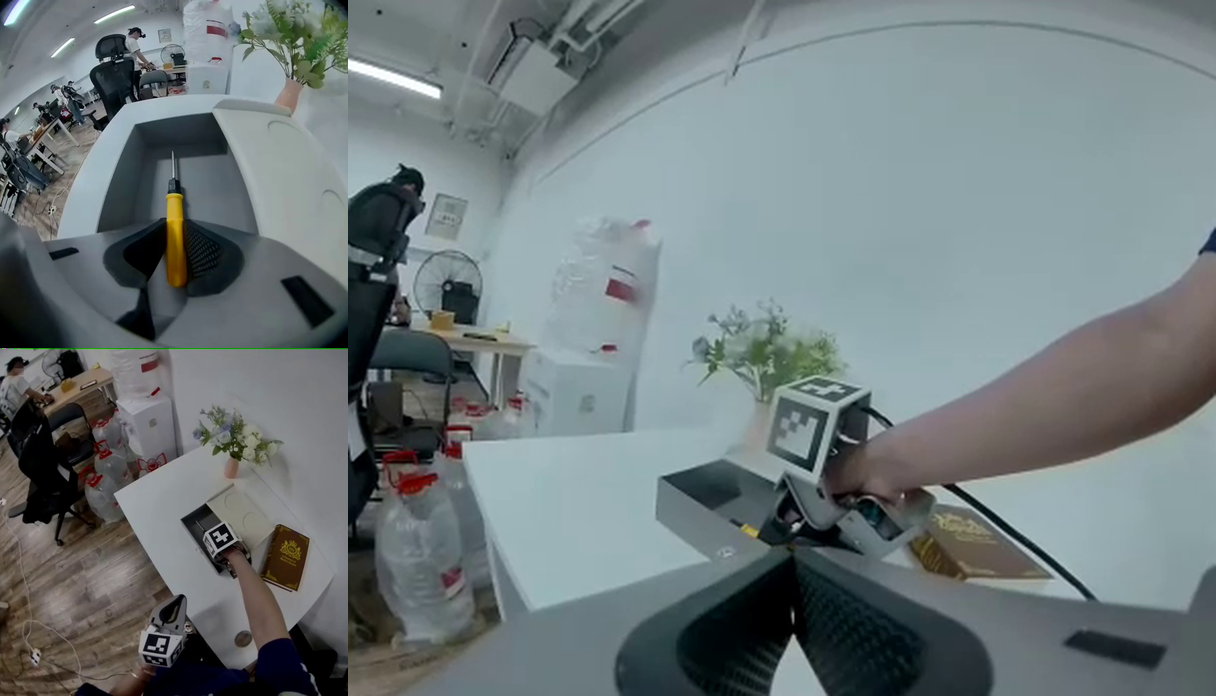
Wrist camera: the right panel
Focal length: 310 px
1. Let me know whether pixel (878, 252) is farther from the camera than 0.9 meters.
no
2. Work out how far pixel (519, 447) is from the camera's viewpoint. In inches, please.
Depth: 15.5 inches.
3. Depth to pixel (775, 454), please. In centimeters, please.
It's about 25.2 centimeters away.
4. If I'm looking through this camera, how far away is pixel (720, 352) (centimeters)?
Estimated at 59.7 centimeters.
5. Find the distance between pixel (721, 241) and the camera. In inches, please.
Estimated at 37.2 inches.
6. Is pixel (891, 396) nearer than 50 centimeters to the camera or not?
no
